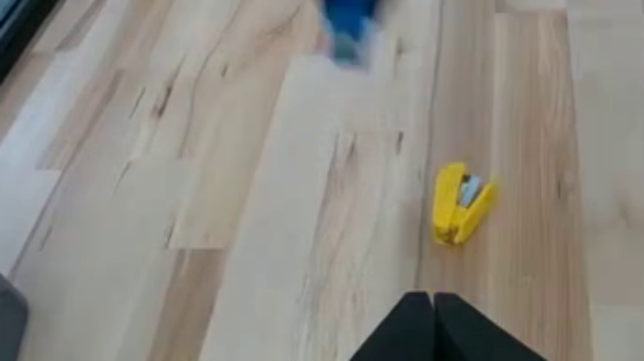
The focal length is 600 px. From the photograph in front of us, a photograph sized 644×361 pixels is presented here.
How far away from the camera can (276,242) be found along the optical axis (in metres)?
0.315

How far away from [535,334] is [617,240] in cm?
6.0

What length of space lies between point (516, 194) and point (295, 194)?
0.118 meters

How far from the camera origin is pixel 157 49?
0.451m

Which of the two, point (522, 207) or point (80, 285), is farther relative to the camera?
point (80, 285)

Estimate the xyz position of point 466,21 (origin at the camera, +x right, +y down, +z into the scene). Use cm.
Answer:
(9.3, -10.2, 38.5)

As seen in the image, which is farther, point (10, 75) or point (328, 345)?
point (10, 75)

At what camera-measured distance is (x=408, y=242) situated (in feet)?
0.963

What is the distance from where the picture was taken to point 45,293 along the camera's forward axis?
335 millimetres

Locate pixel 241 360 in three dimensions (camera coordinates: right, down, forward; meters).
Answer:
(-0.037, 0.083, 0.278)

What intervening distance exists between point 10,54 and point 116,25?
0.083 metres

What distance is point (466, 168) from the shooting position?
0.313 metres

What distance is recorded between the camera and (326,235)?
1.016ft

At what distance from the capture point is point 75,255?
346 mm

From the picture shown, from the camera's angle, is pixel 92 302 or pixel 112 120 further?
pixel 112 120

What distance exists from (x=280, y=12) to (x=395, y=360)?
396 millimetres

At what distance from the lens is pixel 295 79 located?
39.2 centimetres
